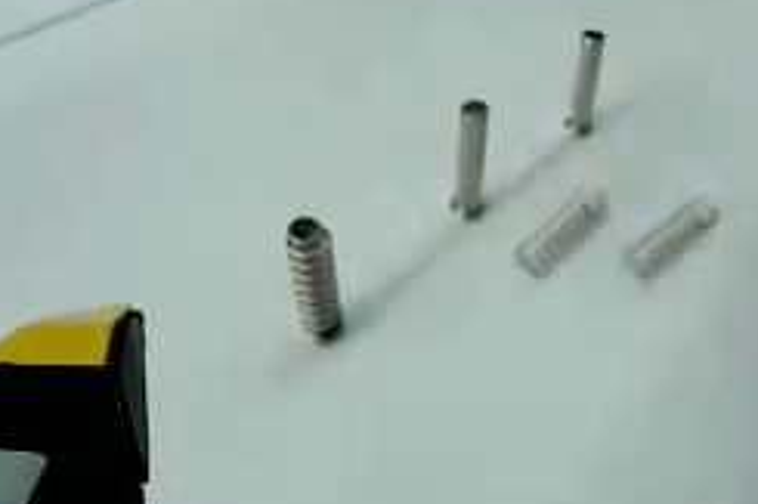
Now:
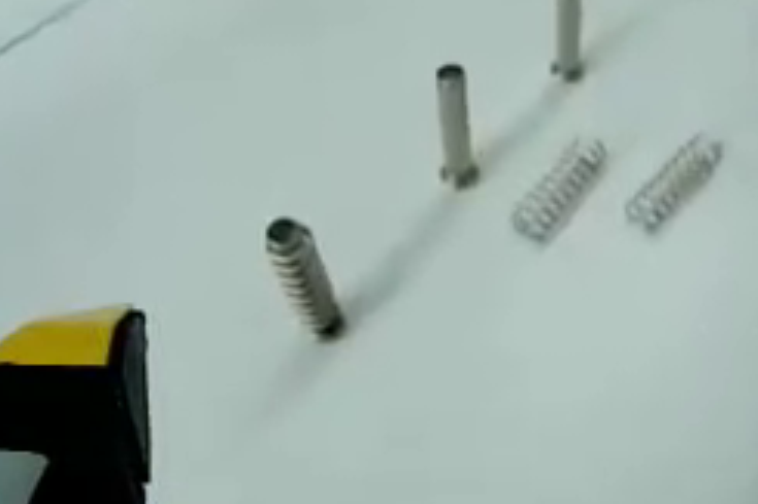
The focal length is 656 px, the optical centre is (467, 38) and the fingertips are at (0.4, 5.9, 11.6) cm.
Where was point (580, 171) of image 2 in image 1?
[581, 217]
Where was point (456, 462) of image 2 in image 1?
[443, 472]
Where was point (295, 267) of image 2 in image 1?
[310, 264]
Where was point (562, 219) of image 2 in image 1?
[561, 259]
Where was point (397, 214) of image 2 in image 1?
[404, 236]
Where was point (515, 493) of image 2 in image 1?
out of view
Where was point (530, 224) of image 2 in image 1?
[531, 260]
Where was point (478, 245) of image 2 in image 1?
[480, 274]
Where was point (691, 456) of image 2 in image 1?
[672, 488]
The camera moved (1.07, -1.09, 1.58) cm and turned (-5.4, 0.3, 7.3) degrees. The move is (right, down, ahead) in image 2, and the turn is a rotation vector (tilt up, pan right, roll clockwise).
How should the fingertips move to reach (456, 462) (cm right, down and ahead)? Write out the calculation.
Match in image 1: (443, 472)
Lens distortion: significant, but it mostly cancels in the depth
Corrected for the turn = (443, 472) rotated by (5.4, -0.3, -7.3) degrees = (489, 388)
Disparity in y = 388 - 462 = -74 px
Pixels from centre = 388 - 38 = 350 px
Depth = (focal length * move down - pixels from centre * move ahead) / disparity = (656 * (-1.09) - 350 * 1.58) / (-74) = (-715.04 - 553) / (-74) = -1268.04 / (-74) = 17.1 cm
Right of the camera ≈ -0.3 cm
Down from the camera ≈ 13.0 cm
From the fingertips = (right, down, depth) - fingertips = (-0.3, 13.0, 17.1) - (0.4, 5.9, 11.6) = (-0.7, 7.1, 5.5) cm
If I closed now, would that point be between the fingertips? no
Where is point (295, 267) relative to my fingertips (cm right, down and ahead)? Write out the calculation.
Match in image 1: (310, 264)
Lens distortion: significant, but it mostly cancels in the depth
Corrected for the turn = (310, 264) rotated by (5.4, -0.3, -7.3) degrees = (336, 215)
Disparity in y = 215 - 267 = -52 px
Pixels from centre = 215 - 38 = 177 px
Depth = (focal length * move down - pixels from centre * move ahead) / disparity = (656 * (-1.09) - 177 * 1.58) / (-52) = (-715.04 - 279.66) / (-52) = -994.7 / (-52) = 19.1 cm
Right of the camera ≈ -5.4 cm
Down from the camera ≈ 7.2 cm
From the fingertips = (right, down, depth) - fingertips = (-5.4, 7.2, 19.1) - (0.4, 5.9, 11.6) = (-5.8, 1.3, 7.5) cm
If I closed now, would that point be between the fingertips? no
